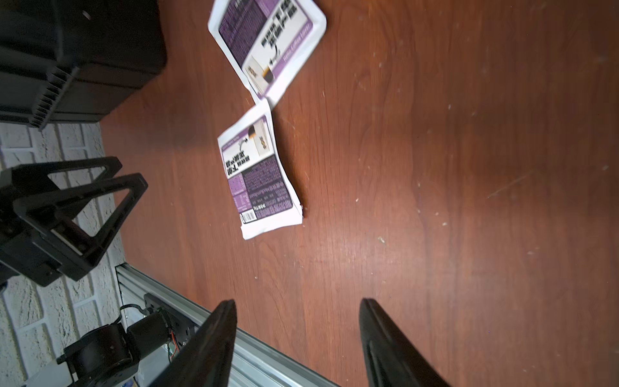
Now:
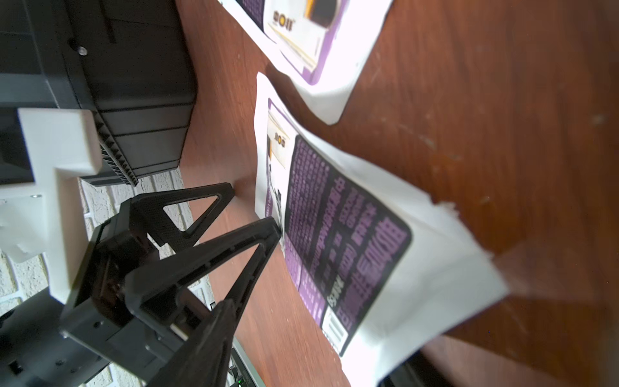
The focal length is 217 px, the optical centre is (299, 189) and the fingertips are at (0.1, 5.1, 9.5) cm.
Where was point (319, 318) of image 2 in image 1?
[242, 210]
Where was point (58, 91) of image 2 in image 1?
[67, 41]
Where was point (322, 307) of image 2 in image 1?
[248, 208]
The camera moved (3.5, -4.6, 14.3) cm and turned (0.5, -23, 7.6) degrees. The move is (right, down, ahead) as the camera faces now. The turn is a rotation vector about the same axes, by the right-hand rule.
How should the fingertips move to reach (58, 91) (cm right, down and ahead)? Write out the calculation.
Same point in image 1: (67, 41)
Lens distortion: small
With the camera's turn undone = (67, 41) rotated by (-0.5, 23, -7.6) degrees = (192, 101)
Disparity in x = 192 - 58 = 134 px
Pixels from centre = 192 - 299 = -107 px
Depth = (focal length * move right - pixels from centre * move ahead) / disparity = (217 * 3.5 - (-107) * 14.3) / 134 = (759.5 - (-1530.1)) / 134 = 2289.6 / 134 = 17.1 cm
Right of the camera ≈ -19.1 cm
Down from the camera ≈ -7.3 cm
Offset = (right, down, depth) - fingertips = (-19.1, -7.3, 17.1) - (0.1, 5.1, 9.5) = (-19.2, -12.4, 7.6) cm
Is that point where the fingertips would close? no
